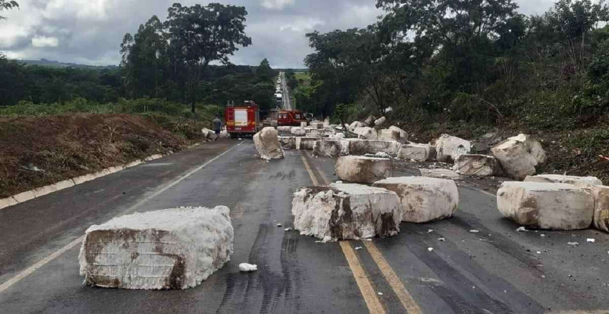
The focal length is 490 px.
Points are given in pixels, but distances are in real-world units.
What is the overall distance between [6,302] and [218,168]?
1179 centimetres

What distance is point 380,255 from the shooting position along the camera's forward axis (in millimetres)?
5824

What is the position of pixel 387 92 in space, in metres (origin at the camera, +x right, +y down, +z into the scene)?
(7.60, -5.88, 44.75)

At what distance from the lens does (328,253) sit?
595 centimetres

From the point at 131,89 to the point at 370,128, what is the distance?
40.2 meters

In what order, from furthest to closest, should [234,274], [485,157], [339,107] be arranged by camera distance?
[339,107] > [485,157] > [234,274]

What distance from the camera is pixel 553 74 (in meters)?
22.7

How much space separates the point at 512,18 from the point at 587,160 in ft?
63.7

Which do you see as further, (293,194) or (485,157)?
(485,157)

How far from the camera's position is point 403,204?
757cm

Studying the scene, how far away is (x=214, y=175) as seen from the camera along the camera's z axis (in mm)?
14188

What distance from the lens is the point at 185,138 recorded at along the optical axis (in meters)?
31.2

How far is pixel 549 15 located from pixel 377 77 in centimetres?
1612

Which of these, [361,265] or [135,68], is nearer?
[361,265]

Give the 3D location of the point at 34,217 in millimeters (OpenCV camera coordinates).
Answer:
(-4766, 1067, 8664)

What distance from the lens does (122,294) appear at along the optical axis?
15.4 feet

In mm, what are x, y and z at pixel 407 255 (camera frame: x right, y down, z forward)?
(1230, 1172, 5871)

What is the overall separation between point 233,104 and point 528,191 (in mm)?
35008

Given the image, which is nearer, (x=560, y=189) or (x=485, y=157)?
(x=560, y=189)

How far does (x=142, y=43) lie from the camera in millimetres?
56938

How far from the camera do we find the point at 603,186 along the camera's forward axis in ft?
23.9

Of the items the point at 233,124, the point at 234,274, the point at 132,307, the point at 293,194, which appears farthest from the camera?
the point at 233,124

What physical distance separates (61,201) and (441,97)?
26.1 m
